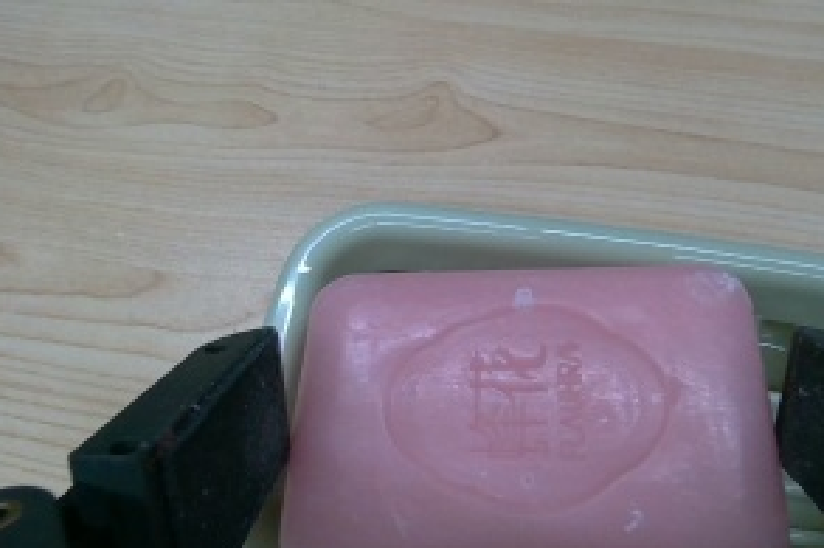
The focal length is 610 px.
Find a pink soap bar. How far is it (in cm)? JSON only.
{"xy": [535, 456], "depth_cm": 8.1}
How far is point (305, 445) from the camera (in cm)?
8.7
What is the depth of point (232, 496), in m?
0.076
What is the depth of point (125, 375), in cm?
15.3
